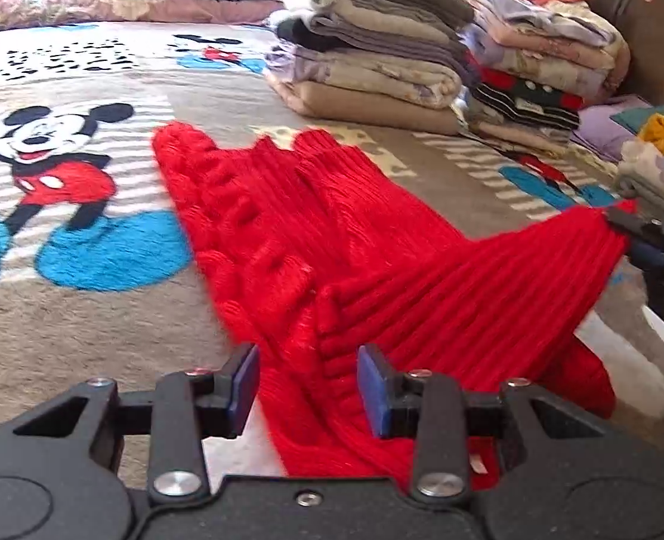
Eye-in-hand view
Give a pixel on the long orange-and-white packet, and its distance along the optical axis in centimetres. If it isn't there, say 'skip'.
skip
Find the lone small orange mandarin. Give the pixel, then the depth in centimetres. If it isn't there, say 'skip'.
skip
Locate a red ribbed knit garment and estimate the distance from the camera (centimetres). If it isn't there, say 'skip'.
<308, 248>, 27cm
